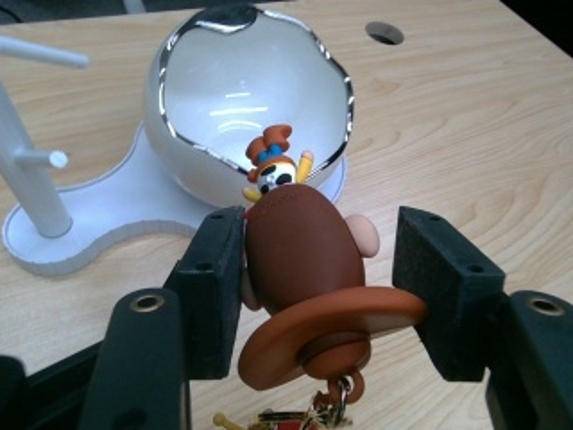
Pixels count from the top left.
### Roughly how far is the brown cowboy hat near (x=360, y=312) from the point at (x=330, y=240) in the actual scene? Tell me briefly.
Roughly 2.1 centimeters.

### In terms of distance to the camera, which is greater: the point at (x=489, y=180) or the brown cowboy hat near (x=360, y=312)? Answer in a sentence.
I think the point at (x=489, y=180).

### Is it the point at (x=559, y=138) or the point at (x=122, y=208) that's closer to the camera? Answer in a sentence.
Pretty sure it's the point at (x=122, y=208).

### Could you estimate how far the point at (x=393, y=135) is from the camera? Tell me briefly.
37.4 centimeters from the camera.

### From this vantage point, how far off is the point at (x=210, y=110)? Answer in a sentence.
Its depth is about 29.5 centimeters.

